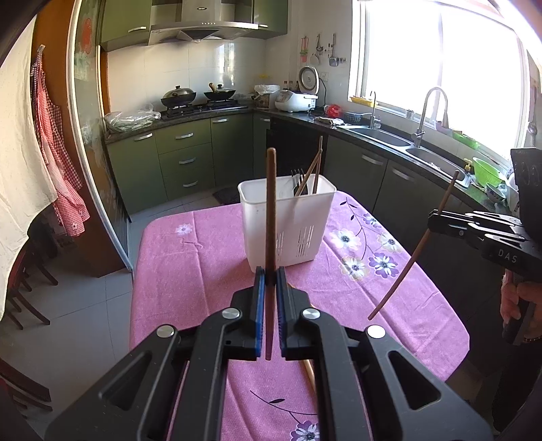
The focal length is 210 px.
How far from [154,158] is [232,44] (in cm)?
148.1

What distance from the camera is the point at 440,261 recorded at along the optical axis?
71.0 centimetres

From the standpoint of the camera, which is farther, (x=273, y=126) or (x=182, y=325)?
(x=273, y=126)

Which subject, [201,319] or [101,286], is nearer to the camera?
[201,319]

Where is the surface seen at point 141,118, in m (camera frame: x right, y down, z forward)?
(-0.984, -0.800, 1.248)

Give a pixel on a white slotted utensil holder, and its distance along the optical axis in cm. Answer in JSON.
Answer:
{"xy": [288, 224], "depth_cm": 31.3}

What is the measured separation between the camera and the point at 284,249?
0.349 meters

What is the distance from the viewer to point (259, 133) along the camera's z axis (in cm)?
168.4

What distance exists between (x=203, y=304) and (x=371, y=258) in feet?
1.120

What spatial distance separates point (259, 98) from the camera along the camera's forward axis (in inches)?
62.46

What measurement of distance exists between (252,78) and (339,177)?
5.530 ft

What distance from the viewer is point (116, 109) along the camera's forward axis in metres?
1.340

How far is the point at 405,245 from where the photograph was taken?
87.1 cm

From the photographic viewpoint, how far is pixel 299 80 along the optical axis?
4.858 ft

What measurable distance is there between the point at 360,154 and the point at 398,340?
0.910 metres

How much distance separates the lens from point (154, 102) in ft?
5.027

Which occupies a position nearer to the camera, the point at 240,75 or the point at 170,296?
the point at 170,296

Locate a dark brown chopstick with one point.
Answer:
(270,210)

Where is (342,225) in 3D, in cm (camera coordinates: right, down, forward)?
(17.9, 0.8, 48.8)

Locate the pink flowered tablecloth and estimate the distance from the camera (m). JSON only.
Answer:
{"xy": [190, 258], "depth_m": 0.395}
